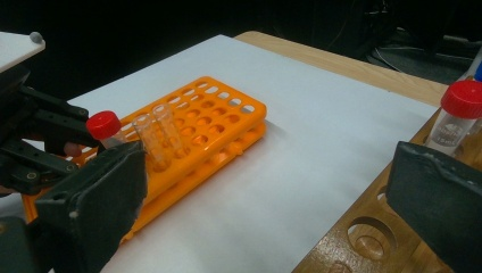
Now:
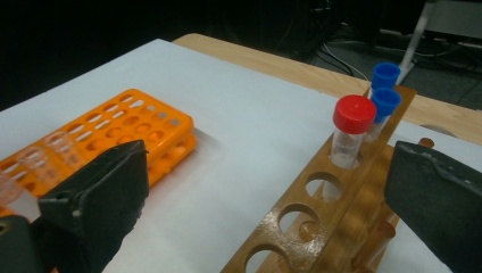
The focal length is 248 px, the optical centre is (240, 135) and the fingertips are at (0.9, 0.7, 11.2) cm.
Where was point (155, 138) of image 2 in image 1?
[229, 122]
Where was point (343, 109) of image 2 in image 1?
[458, 93]
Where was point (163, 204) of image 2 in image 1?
[234, 183]
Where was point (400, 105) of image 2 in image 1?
out of view
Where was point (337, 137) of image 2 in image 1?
[441, 123]
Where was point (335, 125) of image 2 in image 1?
[444, 109]
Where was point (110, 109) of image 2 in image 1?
[187, 93]
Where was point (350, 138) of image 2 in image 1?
[459, 123]
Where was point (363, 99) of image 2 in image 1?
[479, 85]
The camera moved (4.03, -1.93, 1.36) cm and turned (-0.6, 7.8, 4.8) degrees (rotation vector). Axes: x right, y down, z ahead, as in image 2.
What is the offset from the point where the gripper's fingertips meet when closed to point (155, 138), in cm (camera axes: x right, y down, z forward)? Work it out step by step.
Match in image 1: (229, 122)
Lens distortion: small
Without the rotation = (229, 122) rotated by (0.6, -7.8, -4.8) degrees = (194, 122)
Parallax in x = 194 - 155 = 39 px
Pixels from centre = 194 - 240 = -46 px
Depth = (focal length * move right - pixels from centre * move ahead) / parallax = (248 * 4.03 - (-46) * 1.36) / 39 = (999.44 - (-62.56)) / 39 = 1062 / 39 = 27.2 cm
Right of the camera ~ -9.4 cm
Down from the camera ~ 0.2 cm
From the fingertips = (right, down, depth) - fingertips = (-9.4, 0.2, 27.2) - (0.9, 0.7, 11.2) = (-10.3, -0.5, 16.0) cm
Would closing now pinch that exact spot? no
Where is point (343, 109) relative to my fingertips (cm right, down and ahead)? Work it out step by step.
Match in image 1: (458, 93)
Lens distortion: small
Without the rotation = (458, 93) rotated by (0.6, -7.8, -4.8) degrees = (401, 80)
Parallax in x = 401 - 343 = 58 px
Pixels from centre = 401 - 240 = 161 px
Depth = (focal length * move right - pixels from centre * move ahead) / parallax = (248 * 4.03 - 161 * 1.36) / 58 = (999.44 - 218.96) / 58 = 780.48 / 58 = 13.5 cm
Right of the camera = (x - centre x) * depth / focal length = (343 - 240) * 13.5 / 248 = 5.6 cm
Down from the camera = (y - centre y) * depth / focal length = (109 - 135) * 13.5 / 248 = -1.4 cm
From the fingertips = (right, down, depth) - fingertips = (5.6, -1.4, 13.5) - (0.9, 0.7, 11.2) = (4.7, -2.1, 2.3) cm
Would closing now pinch that exact spot? no
